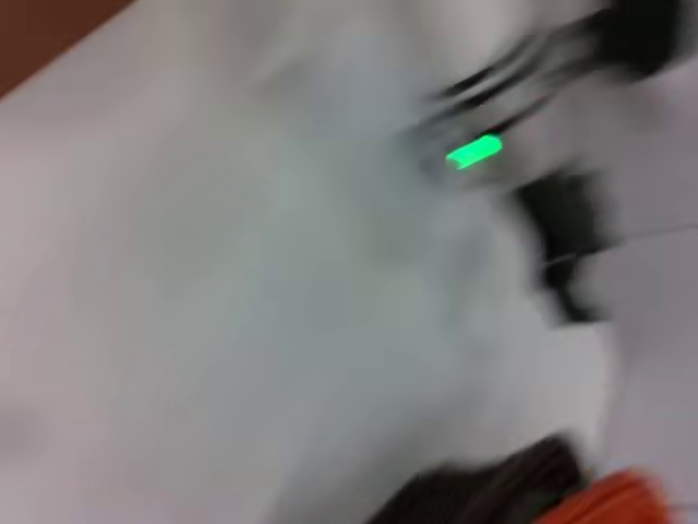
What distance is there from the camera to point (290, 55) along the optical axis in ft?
1.266

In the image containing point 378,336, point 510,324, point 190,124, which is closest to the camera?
point 190,124

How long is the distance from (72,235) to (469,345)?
310 mm

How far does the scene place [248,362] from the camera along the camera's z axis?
35.3 centimetres

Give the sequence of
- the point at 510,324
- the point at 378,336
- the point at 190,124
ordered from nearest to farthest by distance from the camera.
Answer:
the point at 190,124
the point at 378,336
the point at 510,324

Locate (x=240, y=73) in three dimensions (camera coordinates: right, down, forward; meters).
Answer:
(-0.063, -0.103, 0.358)

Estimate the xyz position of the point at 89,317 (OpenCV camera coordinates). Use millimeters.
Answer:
(-117, 23, 291)

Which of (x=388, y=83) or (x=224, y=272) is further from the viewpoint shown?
(x=388, y=83)

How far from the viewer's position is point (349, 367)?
0.409m

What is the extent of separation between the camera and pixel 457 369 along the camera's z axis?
1.610ft

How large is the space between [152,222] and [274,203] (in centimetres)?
7.8

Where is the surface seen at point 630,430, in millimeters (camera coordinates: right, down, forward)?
(291, 177, 708)

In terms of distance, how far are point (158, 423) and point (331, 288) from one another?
0.133 m

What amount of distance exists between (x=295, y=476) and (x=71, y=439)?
130 mm

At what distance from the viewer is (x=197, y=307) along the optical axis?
1.091 ft

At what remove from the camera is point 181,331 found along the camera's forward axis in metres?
0.325

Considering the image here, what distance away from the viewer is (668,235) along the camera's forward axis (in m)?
0.709

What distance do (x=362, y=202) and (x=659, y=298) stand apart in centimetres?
43.5

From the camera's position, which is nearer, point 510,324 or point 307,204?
point 307,204

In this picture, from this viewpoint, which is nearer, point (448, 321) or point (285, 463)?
point (285, 463)

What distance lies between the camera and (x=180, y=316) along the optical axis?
1.065ft

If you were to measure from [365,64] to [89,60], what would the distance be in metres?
0.191

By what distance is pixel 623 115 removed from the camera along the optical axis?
26.55 inches
